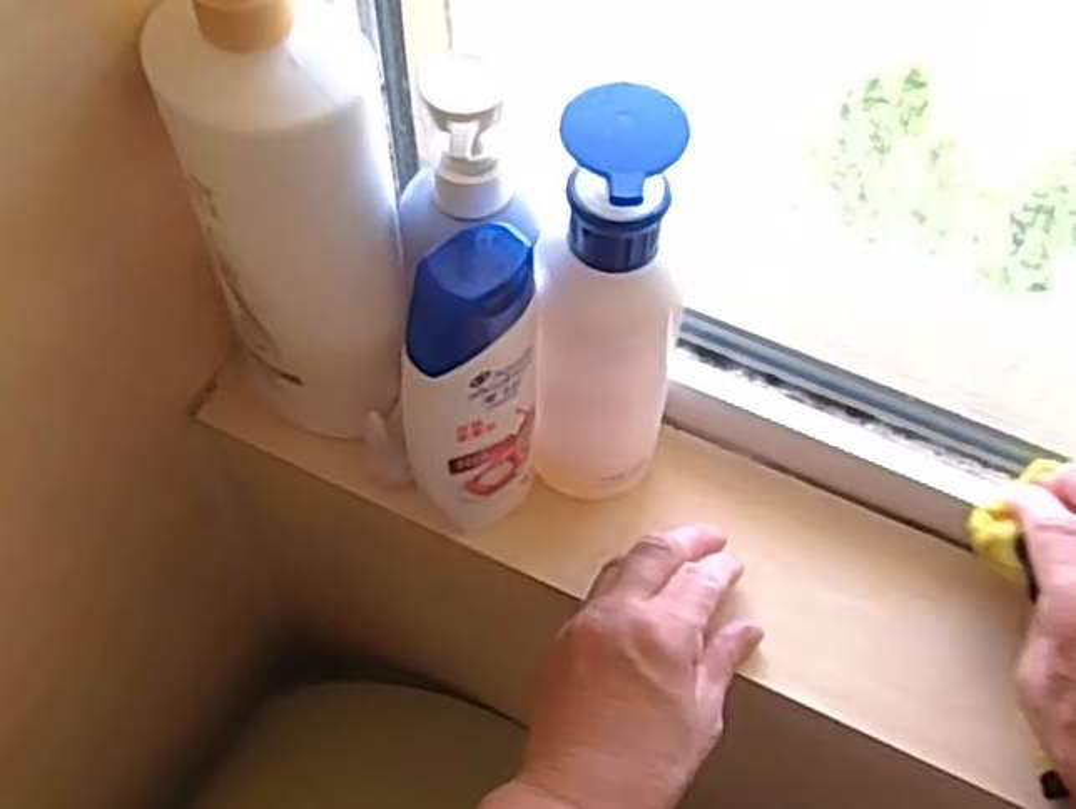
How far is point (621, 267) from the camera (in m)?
0.432
